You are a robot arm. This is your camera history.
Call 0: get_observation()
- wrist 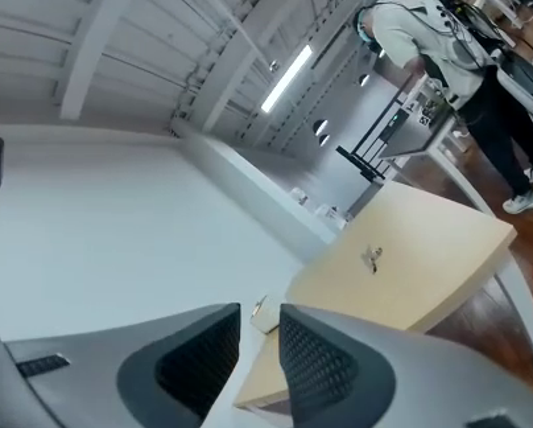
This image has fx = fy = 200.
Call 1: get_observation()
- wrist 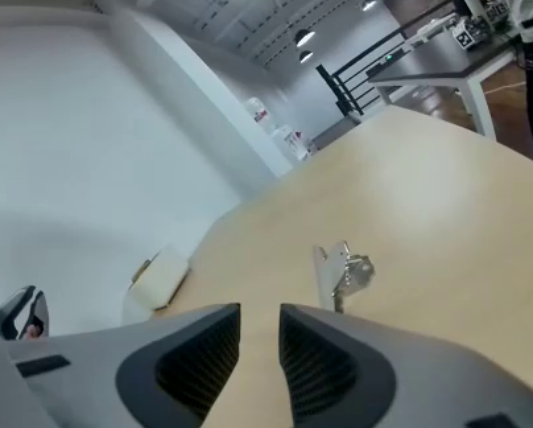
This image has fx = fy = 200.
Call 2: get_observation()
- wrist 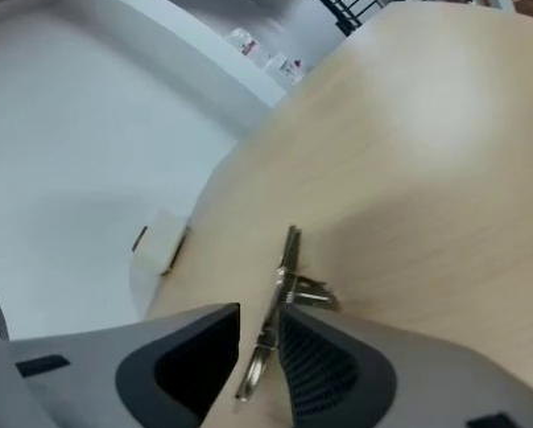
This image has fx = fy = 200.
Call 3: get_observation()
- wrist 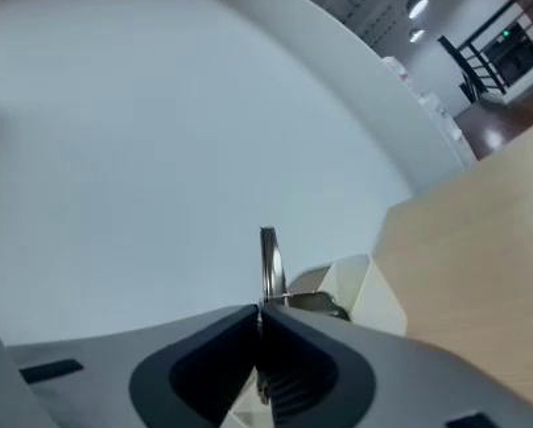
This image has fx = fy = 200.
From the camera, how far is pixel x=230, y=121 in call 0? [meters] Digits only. 2.97
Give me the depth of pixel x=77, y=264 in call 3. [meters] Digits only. 0.15
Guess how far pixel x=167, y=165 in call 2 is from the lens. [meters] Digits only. 0.80
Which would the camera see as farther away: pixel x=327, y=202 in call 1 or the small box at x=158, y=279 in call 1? small box at x=158, y=279 in call 1
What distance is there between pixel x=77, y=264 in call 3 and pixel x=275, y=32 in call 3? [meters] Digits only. 1.17
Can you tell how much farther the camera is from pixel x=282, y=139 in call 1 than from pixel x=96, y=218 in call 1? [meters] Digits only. 1.30
